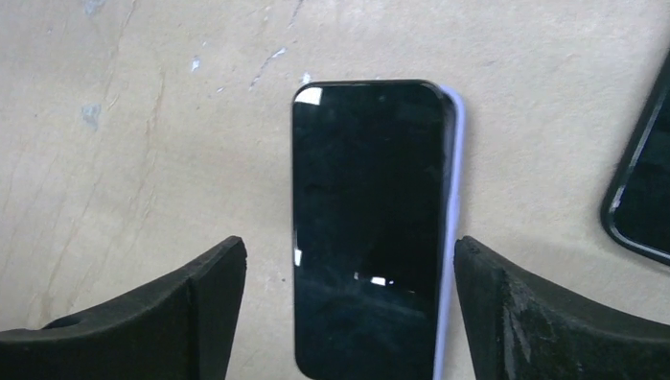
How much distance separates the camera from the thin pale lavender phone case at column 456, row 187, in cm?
19.1 centimeters.
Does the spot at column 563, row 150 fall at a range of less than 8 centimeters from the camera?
No.
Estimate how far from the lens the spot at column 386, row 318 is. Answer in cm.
19.8 centimeters.
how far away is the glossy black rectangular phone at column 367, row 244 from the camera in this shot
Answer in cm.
19.9 centimeters.
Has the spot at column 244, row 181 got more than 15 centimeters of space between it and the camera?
Yes.
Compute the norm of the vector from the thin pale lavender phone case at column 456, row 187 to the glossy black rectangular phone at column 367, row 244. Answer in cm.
5.0 centimeters.
